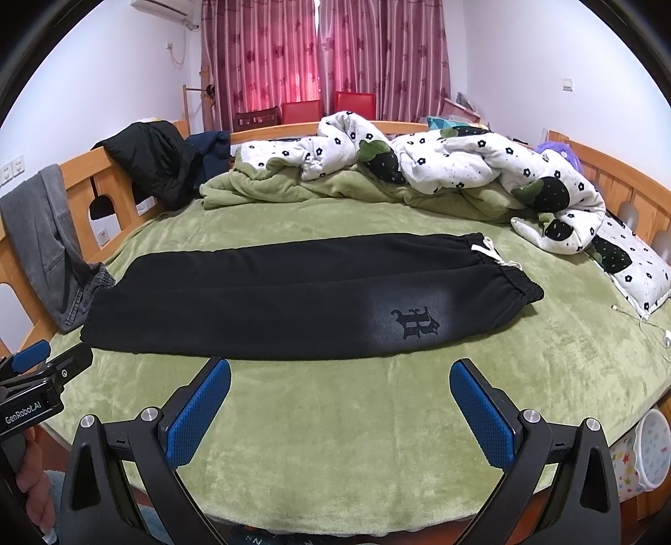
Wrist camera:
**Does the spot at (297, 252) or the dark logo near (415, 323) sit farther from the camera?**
the spot at (297, 252)

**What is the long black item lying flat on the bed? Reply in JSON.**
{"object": "pants"}

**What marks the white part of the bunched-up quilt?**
Small black spots

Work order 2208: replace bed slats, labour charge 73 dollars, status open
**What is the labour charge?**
73 dollars

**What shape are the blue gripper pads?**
Roughly rectangular, with angled ends

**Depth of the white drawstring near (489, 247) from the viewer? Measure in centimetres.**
50.4cm

